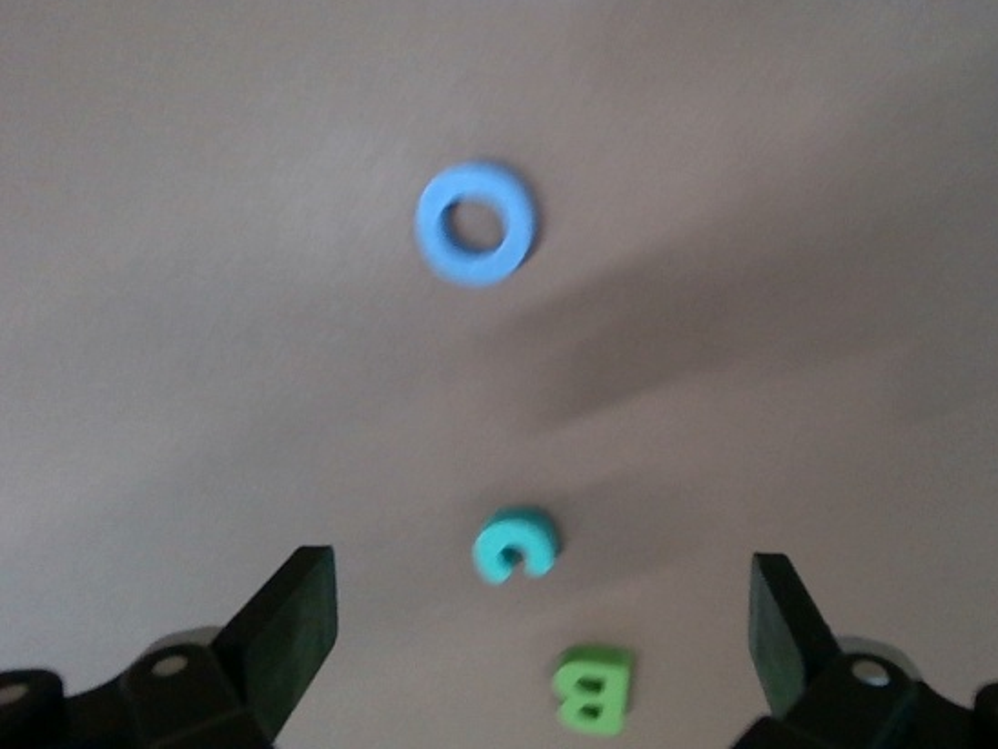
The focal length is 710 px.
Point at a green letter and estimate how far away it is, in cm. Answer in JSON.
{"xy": [592, 677], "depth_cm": 23.9}
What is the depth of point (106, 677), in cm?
27.1
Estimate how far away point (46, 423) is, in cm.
23.7
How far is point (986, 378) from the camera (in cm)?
20.0
